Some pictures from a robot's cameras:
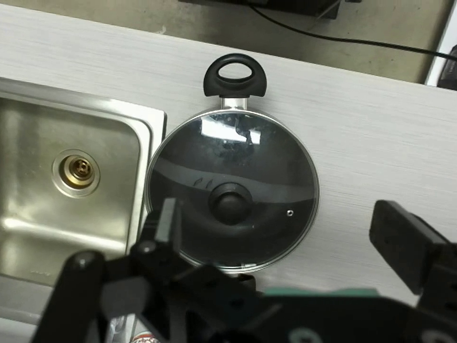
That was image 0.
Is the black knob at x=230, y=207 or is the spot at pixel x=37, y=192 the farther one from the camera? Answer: the spot at pixel x=37, y=192
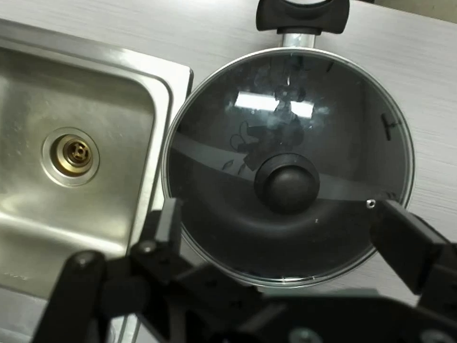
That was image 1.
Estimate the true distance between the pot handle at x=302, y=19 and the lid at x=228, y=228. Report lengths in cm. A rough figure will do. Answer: 22 centimeters
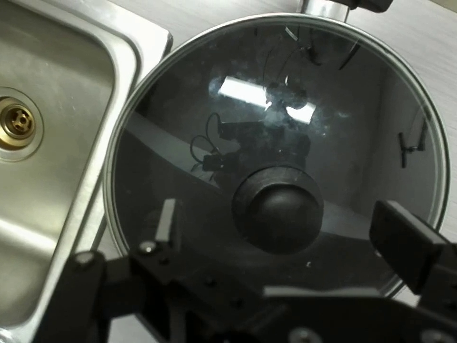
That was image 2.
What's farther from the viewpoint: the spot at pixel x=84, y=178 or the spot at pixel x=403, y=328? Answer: the spot at pixel x=84, y=178
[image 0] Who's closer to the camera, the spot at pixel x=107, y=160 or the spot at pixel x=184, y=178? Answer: the spot at pixel x=184, y=178
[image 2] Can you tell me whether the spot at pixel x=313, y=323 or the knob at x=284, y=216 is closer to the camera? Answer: the spot at pixel x=313, y=323
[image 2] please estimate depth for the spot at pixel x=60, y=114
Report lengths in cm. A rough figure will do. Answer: 54 centimeters
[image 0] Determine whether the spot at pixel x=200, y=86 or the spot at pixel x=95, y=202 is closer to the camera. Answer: the spot at pixel x=200, y=86
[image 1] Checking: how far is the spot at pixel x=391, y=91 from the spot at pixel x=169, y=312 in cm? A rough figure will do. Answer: 42 centimeters
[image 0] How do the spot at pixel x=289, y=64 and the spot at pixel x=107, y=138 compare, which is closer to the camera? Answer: the spot at pixel x=289, y=64
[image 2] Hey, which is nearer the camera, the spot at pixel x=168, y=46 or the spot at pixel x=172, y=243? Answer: the spot at pixel x=172, y=243
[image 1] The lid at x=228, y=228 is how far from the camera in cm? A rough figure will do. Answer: 39 centimeters
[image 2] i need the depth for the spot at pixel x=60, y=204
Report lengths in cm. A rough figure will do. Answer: 57 centimeters
